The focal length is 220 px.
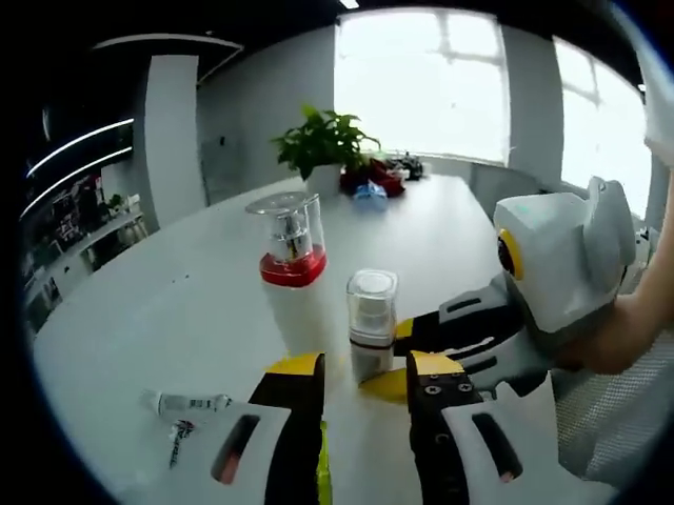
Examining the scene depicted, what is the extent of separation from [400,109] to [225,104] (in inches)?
88.15

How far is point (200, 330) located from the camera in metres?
0.232

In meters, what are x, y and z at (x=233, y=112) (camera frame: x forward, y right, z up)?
(2.016, -1.594, 1.859)

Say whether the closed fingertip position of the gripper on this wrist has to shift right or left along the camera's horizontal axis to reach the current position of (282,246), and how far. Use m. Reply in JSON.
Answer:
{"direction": "left", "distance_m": 0.041}

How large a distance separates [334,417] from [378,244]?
34.5 centimetres

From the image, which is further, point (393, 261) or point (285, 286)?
point (393, 261)

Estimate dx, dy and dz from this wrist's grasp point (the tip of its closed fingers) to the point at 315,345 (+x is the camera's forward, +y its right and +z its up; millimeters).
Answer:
(29, -30, -13)

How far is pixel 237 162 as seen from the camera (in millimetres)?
2329

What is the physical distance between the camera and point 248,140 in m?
2.158

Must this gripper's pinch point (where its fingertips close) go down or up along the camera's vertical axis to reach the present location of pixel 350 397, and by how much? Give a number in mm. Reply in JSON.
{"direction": "down", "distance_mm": 75}

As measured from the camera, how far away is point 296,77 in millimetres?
1691

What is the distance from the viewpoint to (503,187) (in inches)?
42.67

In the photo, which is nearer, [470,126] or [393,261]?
[393,261]

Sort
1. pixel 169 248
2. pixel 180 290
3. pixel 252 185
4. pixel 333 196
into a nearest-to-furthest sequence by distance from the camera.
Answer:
pixel 180 290
pixel 169 248
pixel 333 196
pixel 252 185

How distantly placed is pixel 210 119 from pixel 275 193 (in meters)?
2.627

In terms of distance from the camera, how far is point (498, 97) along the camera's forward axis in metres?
1.322

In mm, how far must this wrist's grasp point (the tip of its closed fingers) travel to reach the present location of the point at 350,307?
23

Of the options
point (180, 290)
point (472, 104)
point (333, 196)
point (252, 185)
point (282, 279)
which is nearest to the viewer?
point (282, 279)

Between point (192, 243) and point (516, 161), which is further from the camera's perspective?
point (516, 161)

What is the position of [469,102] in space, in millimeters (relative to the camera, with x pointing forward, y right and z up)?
(1465, 995, 1419)

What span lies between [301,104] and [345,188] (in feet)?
5.566

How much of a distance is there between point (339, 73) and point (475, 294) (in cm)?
241.6

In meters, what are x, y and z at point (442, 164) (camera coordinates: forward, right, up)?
(1.822, 0.769, 0.871)

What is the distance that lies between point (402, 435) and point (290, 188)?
1.084 metres

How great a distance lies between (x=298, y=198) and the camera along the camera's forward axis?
5.13 inches

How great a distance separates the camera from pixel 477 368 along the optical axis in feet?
0.345

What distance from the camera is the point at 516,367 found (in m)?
0.088
